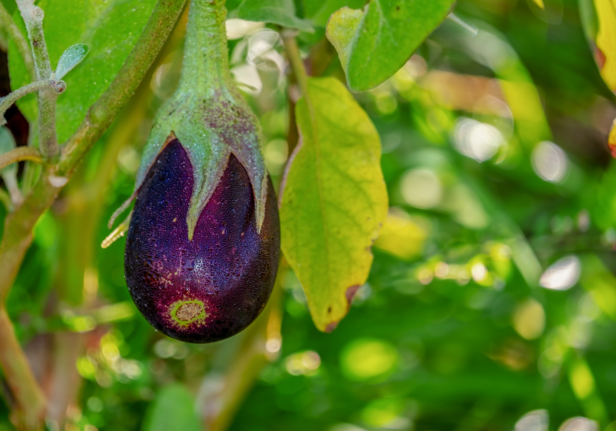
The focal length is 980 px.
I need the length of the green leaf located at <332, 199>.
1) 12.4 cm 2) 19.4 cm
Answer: 1) 12.4 cm
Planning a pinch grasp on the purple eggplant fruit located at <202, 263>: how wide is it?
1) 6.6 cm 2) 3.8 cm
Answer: 1) 6.6 cm
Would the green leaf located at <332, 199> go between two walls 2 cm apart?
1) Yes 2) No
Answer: 2) No
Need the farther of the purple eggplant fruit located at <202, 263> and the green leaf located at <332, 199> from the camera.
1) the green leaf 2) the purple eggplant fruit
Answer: 1) the green leaf
